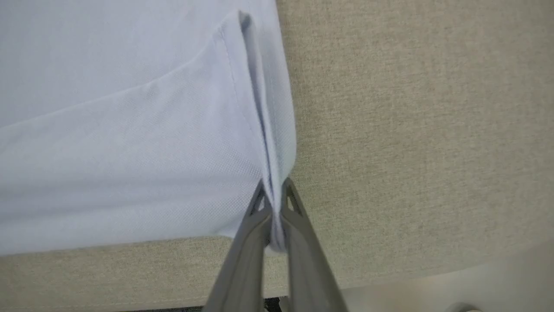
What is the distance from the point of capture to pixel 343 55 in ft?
0.43

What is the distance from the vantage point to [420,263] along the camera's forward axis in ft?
0.46

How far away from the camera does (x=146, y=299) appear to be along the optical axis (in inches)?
5.48

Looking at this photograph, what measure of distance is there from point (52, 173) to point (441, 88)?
0.25 meters

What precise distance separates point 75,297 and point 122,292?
0.120 ft

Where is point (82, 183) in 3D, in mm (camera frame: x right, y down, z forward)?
(-120, 17, 129)

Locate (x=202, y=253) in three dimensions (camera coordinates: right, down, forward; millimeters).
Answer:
(-47, 63, 136)

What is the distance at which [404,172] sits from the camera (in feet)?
0.44

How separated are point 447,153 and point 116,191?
21.2cm

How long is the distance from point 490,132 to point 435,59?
61 mm

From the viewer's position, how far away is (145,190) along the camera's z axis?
0.433 ft

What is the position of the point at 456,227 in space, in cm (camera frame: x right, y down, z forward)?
(12.2, 4.8, 13.8)

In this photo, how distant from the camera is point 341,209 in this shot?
135 mm

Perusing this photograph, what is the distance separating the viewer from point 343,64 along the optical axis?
0.433ft

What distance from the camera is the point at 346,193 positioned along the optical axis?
0.14 metres

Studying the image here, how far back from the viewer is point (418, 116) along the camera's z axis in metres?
0.13

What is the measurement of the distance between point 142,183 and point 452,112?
0.662 ft

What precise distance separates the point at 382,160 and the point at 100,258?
196 millimetres
